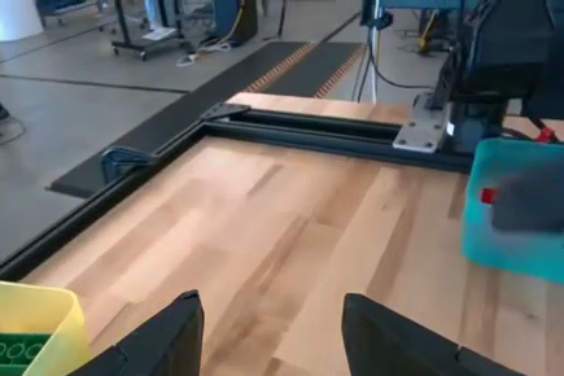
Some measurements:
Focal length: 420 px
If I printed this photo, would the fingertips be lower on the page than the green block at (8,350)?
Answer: No.
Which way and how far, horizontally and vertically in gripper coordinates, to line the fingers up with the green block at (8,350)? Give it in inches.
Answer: 7.3 in left; 5.3 in down.
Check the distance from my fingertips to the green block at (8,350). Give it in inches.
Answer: 11.3 in.
